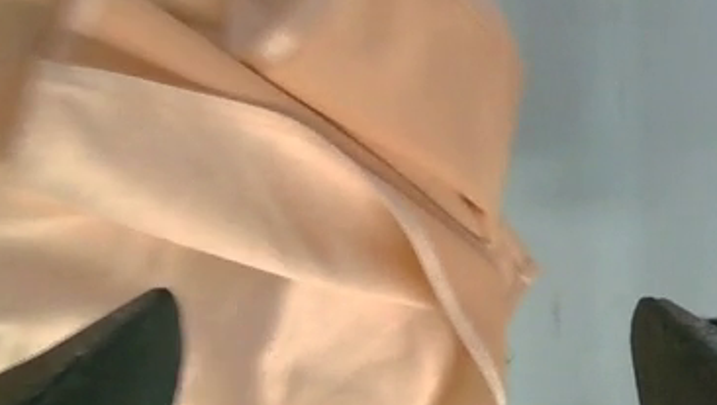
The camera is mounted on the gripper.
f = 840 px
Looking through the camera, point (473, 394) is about 0.382 m away.
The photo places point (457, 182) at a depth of 0.339 m.
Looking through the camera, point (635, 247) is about 0.501 m away.
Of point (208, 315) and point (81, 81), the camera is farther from point (208, 315).
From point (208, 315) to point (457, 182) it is 0.110 m.
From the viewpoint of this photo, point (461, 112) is 0.347 m away.
